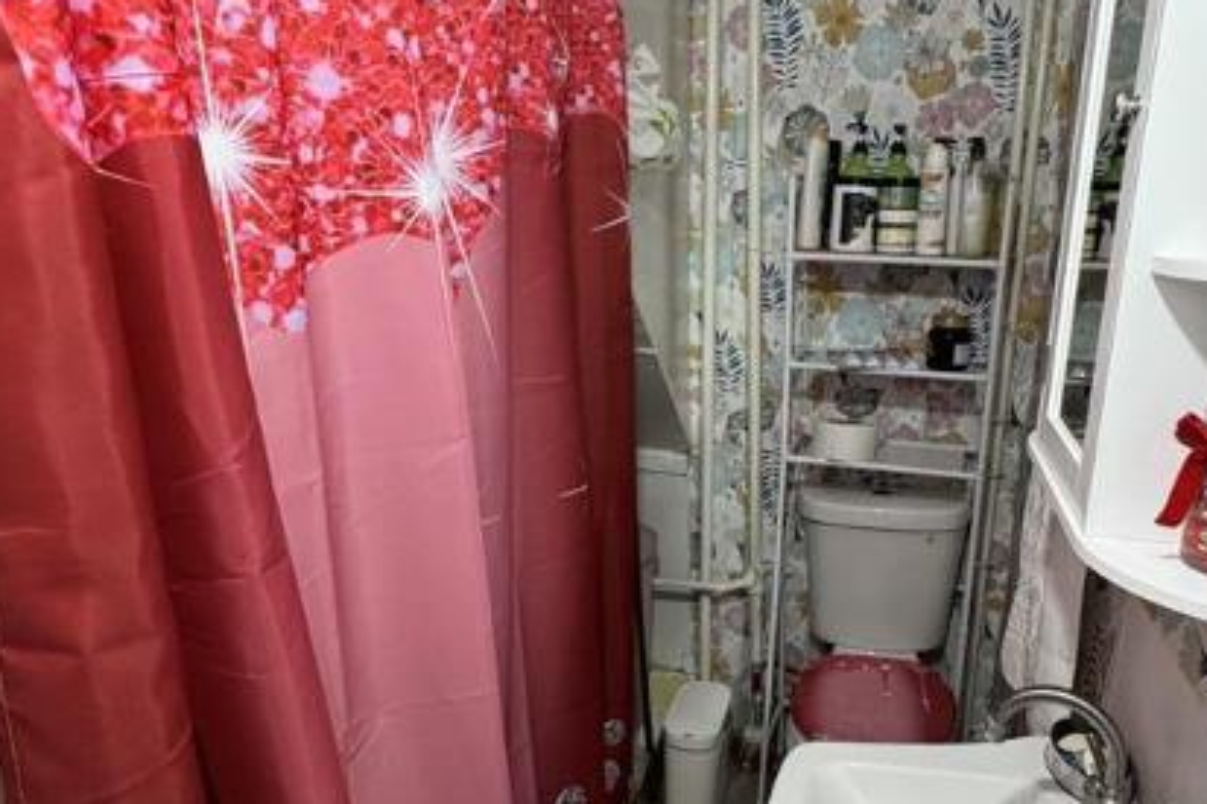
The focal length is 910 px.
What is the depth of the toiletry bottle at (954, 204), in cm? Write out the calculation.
Endpoints: (957, 141), (953, 256)
Actual span ~ 25.9 cm
Span in pixels = sqrt((957 - 953)**2 + (256 - 141)**2) = 115 px
Distance from the camera = focal length * actual span / span in pixels = 910 * 25.9 / 115 = 204.9 cm
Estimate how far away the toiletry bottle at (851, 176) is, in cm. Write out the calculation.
Endpoints: (861, 116), (850, 252)
Actual span ~ 31.6 cm
Span in pixels = sqrt((861 - 850)**2 + (252 - 116)**2) = 136 px
Distance from the camera = focal length * actual span / span in pixels = 910 * 31.6 / 136 = 211.4 cm
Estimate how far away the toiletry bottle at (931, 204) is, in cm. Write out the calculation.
Endpoints: (938, 138), (929, 256)
Actual span ~ 26.6 cm
Span in pixels = sqrt((938 - 929)**2 + (256 - 138)**2) = 118 px
Distance from the camera = focal length * actual span / span in pixels = 910 * 26.6 / 118 = 205.1 cm
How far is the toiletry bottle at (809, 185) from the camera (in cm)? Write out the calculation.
Endpoints: (816, 122), (808, 252)
Actual span ~ 30.0 cm
Span in pixels = sqrt((816 - 808)**2 + (252 - 122)**2) = 130 px
Distance from the camera = focal length * actual span / span in pixels = 910 * 30.0 / 130 = 210.0 cm
